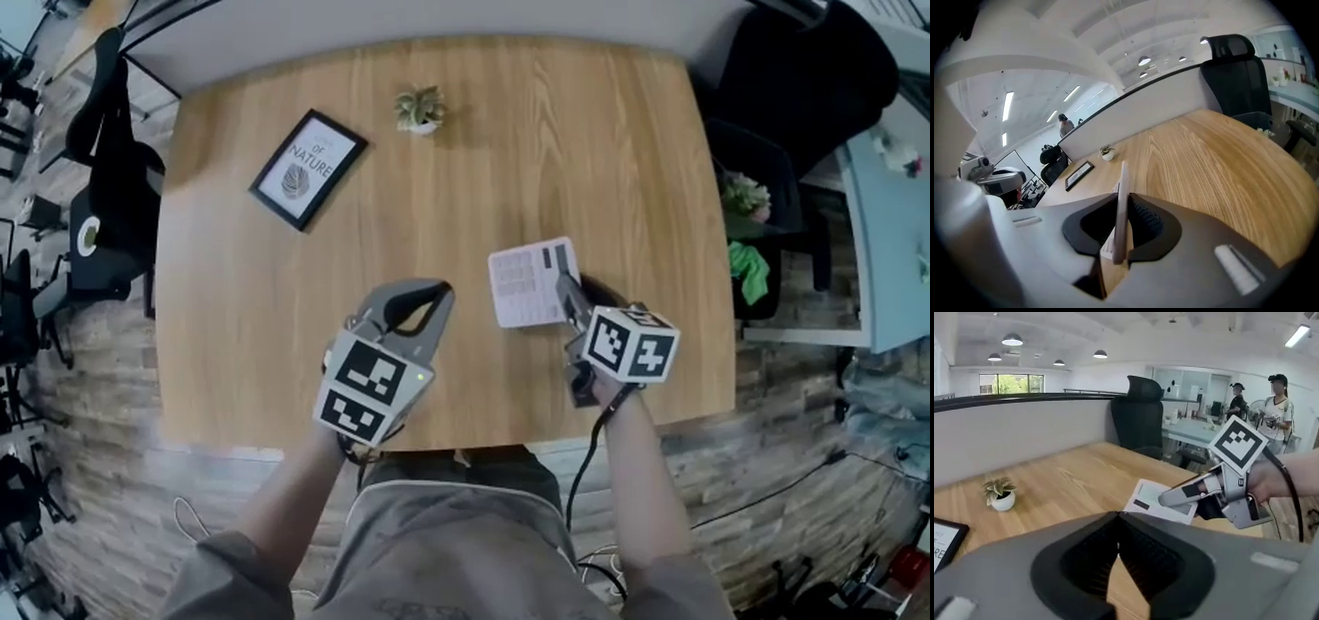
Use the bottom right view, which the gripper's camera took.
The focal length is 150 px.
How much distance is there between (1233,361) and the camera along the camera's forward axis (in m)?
3.50

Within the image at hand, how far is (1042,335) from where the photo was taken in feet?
13.48

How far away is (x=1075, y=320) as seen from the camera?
3.56 metres

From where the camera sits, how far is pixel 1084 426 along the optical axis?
0.76m

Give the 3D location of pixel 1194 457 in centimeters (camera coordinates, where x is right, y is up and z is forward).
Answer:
(52.6, 5.9, 110.6)

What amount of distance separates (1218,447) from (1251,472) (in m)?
0.06

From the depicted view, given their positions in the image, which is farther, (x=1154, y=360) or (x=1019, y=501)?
(x=1154, y=360)

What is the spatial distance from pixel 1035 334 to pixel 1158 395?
260.11 inches

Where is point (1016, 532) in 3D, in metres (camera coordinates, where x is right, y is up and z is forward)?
(-0.240, -0.157, 0.281)

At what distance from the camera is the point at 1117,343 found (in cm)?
491.4

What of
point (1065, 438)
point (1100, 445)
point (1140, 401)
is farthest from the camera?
point (1140, 401)

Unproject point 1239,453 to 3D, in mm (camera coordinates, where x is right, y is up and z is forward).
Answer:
(164, 12, 190)

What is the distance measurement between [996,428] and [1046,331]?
6.55m

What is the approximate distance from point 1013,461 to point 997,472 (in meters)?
0.08

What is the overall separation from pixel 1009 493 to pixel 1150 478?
0.45 metres

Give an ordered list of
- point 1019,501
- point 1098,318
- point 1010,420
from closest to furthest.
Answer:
1. point 1019,501
2. point 1010,420
3. point 1098,318

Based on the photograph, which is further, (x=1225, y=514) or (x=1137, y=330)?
(x=1137, y=330)

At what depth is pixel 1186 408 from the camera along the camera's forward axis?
8.642ft

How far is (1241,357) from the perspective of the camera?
3.31 meters

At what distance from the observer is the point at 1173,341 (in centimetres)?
407.5

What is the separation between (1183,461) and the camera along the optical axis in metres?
1.17

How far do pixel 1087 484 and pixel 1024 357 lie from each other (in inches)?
274.58

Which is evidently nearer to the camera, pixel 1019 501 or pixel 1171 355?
pixel 1019 501
